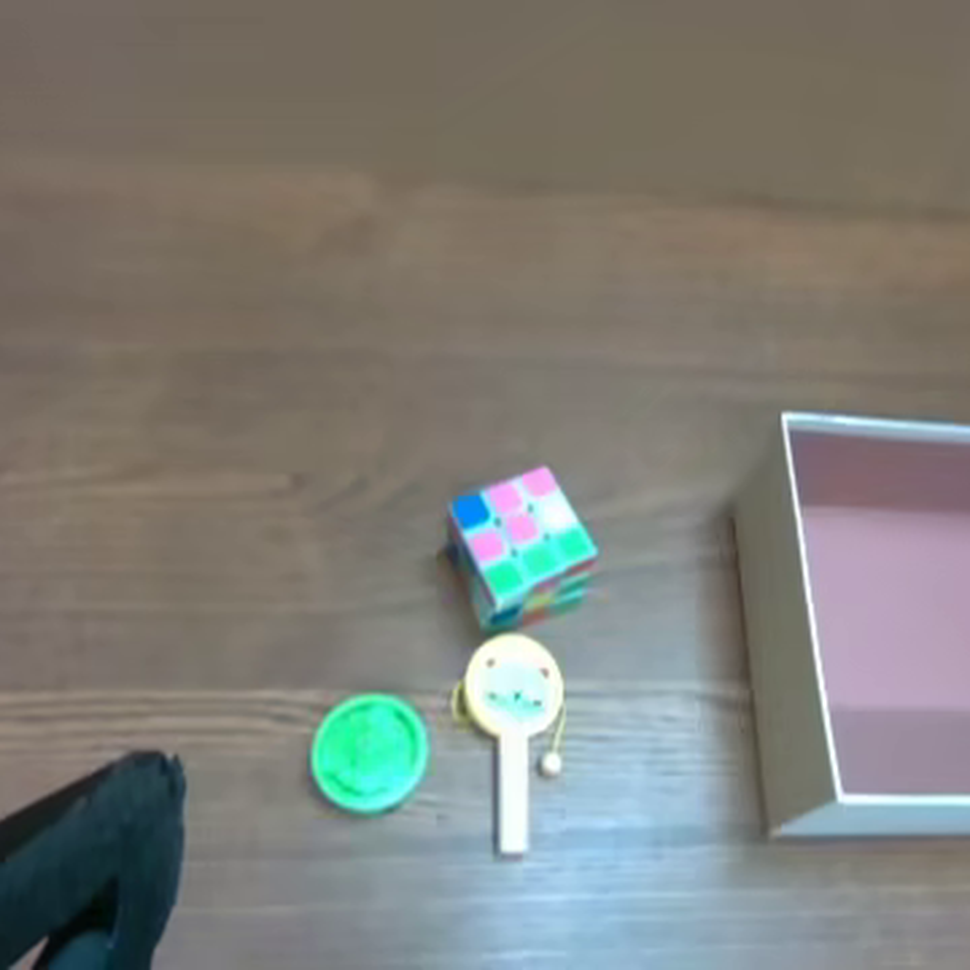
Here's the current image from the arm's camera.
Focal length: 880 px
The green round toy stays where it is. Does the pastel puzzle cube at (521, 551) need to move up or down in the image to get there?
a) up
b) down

b

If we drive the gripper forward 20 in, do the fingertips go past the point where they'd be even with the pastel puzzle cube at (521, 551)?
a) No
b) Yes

b

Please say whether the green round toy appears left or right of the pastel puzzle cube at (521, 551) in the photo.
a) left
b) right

a

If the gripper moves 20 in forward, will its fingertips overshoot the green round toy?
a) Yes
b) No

a

